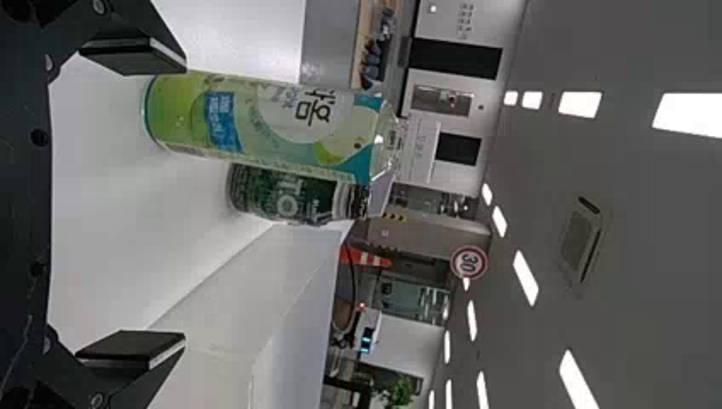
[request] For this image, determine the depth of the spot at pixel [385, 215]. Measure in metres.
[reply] 8.489 m
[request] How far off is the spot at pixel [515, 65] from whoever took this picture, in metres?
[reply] 9.687 m
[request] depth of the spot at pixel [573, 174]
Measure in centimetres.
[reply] 446.0 cm
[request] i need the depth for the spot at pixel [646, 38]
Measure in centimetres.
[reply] 344.5 cm
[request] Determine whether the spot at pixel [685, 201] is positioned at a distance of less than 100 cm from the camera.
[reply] no
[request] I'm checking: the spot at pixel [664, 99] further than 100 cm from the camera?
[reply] yes
